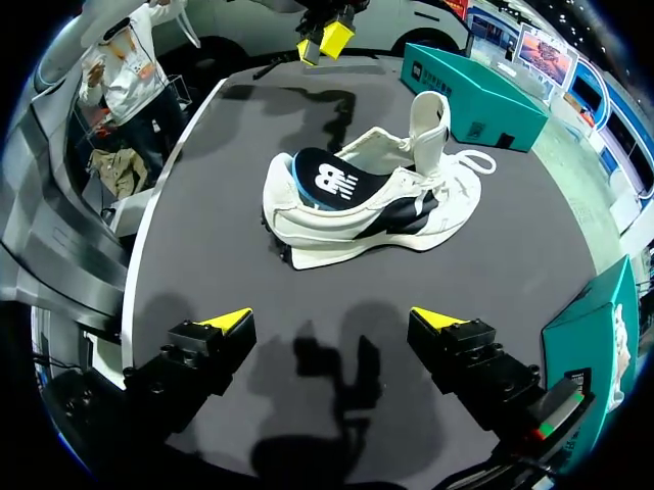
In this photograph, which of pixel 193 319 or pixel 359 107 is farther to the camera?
pixel 359 107

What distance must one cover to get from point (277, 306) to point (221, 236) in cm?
13.0

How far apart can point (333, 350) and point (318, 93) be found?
1.843 ft

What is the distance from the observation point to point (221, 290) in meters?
0.237

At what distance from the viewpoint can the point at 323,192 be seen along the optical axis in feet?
0.593

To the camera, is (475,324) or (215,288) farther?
(215,288)

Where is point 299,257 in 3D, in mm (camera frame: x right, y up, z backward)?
(-35, -25, -240)

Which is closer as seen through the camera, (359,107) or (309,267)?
(309,267)

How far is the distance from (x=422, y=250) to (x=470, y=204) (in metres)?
0.089

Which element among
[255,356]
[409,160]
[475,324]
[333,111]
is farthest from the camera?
[333,111]

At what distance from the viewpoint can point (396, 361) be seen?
195mm

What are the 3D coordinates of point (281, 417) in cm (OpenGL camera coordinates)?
(-5.3, -19.4, -16.5)

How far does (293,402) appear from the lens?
17.5cm

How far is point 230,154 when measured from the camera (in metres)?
0.361

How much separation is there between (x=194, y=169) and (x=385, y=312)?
409 millimetres

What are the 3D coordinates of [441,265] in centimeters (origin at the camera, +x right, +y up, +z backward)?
(13.9, -3.9, -24.7)

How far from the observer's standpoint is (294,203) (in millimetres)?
173

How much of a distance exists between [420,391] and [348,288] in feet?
0.486

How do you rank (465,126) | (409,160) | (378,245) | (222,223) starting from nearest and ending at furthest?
(409,160), (378,245), (222,223), (465,126)

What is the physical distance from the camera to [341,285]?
24.0 centimetres

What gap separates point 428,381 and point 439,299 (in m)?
0.098

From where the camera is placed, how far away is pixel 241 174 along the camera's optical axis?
0.332m

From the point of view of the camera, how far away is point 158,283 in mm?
238
